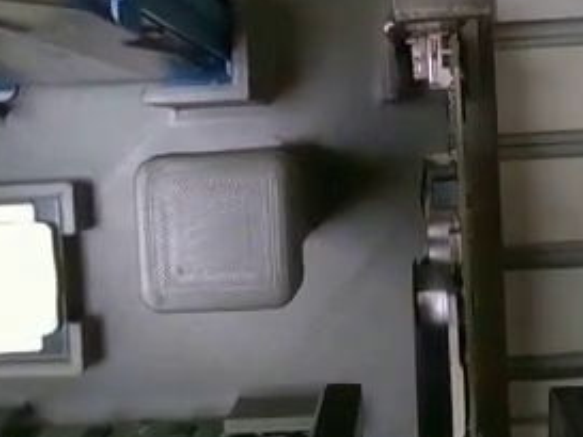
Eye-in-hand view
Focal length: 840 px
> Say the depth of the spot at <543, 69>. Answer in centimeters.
The camera is 28 cm from the spot at <543, 69>.
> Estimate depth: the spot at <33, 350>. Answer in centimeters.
The depth is 29 cm.
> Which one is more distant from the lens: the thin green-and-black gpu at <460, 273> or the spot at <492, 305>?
The spot at <492, 305> is more distant.
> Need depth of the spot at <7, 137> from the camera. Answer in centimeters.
30 cm from the camera.
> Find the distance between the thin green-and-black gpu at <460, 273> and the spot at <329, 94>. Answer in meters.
It comes to 0.10 m.
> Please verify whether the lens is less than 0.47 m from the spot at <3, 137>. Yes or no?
Yes
